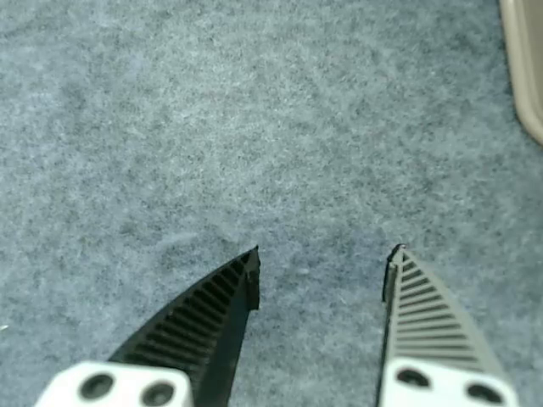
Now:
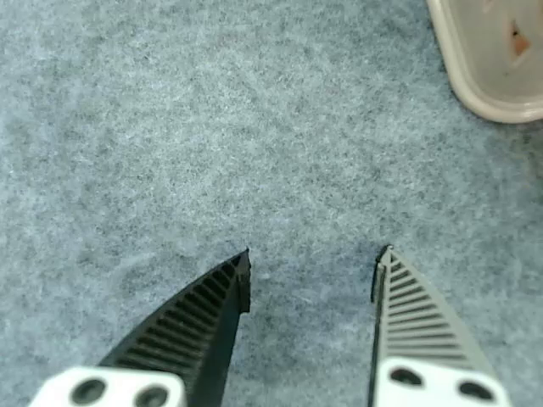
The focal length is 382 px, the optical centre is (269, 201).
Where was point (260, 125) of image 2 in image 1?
[317, 121]
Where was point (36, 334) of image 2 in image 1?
[70, 296]
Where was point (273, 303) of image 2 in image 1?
[309, 298]
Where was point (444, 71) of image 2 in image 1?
[510, 93]
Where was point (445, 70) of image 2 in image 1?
[511, 93]
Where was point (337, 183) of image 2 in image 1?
[387, 189]
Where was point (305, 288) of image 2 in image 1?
[341, 288]
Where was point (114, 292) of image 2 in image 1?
[152, 266]
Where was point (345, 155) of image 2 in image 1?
[399, 163]
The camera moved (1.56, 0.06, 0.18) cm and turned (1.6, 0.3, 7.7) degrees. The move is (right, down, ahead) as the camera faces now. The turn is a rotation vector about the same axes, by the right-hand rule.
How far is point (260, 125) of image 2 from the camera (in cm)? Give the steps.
Same point in image 1: (317, 121)
Lens distortion: small
Corrected for the turn = (317, 121) rotated by (-1.6, -0.3, -7.7) degrees = (304, 127)
Disparity in x = 304 − 260 = 44 px
Pixels from centre = 304 − 269 = 35 px
Depth = (focal length × move right − pixels from centre × move ahead) / disparity = (382 × 1.56 − 35 × 0.18) / 44 = (595.92 − 6.3) / 44 = 589.62 / 44 = 13.4 cm
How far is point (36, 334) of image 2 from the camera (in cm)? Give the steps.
Same point in image 1: (70, 296)
Lens distortion: small
Corrected for the turn = (70, 296) rotated by (-1.6, -0.3, -7.7) degrees = (81, 334)
Disparity in x = 81 − 36 = 45 px
Pixels from centre = 81 − 269 = -188 px
Depth = (focal length × move right − pixels from centre × move ahead) / disparity = (382 × 1.56 − (-188) × 0.18) / 45 = (595.92 − (-33.84)) / 45 = 629.76 / 45 = 14.0 cm
